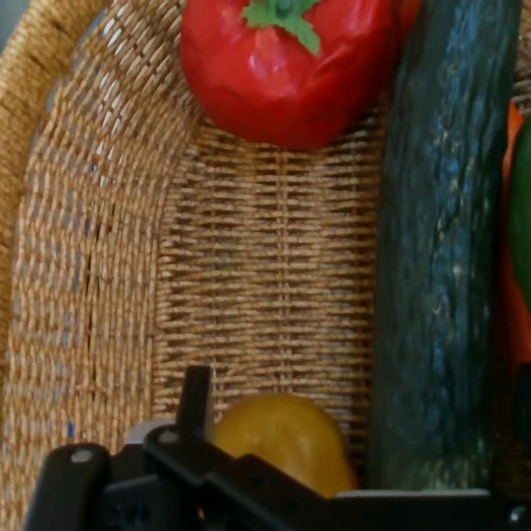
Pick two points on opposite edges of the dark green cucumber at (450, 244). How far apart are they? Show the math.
Real size ≈ 3.4 cm
Endpoints: (378, 240), (496, 247)
Size in the image = sqrt((496 - 378)^2 + (247 - 240)^2) = 118 px
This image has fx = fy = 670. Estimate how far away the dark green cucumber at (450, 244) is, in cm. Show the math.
Depth = focal length * real size / size in the image = 670 * 3.4 / 118 = 19.3 cm
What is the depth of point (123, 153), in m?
0.279
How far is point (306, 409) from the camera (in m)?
0.212
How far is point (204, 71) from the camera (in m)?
0.226
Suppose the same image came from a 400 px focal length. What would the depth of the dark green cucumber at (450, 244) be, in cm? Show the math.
Depth = focal length * real size / size in the image = 400 * 3.4 / 118 = 11.5 cm
